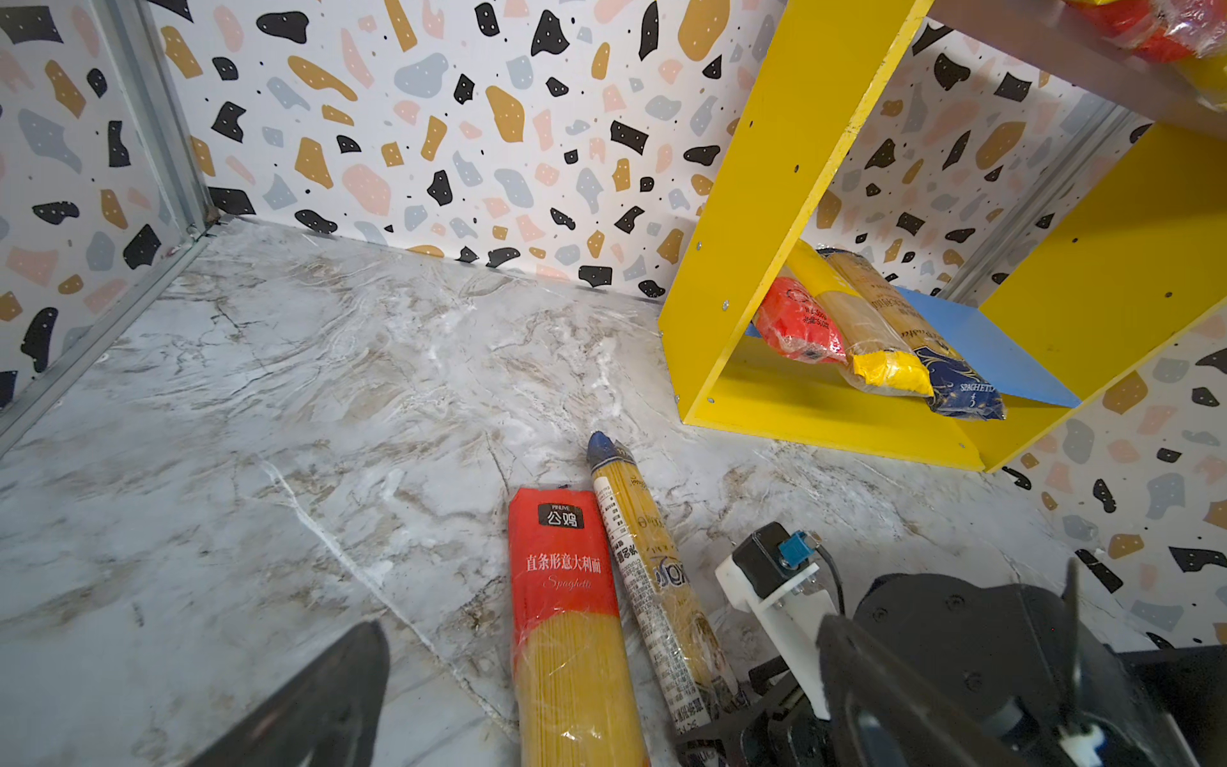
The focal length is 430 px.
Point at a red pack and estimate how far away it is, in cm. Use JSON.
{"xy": [794, 326], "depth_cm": 38.4}
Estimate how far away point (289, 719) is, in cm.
6.7
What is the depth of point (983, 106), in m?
0.607
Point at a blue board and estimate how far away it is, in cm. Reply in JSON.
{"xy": [969, 331], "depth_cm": 60.9}
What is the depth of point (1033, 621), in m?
0.145
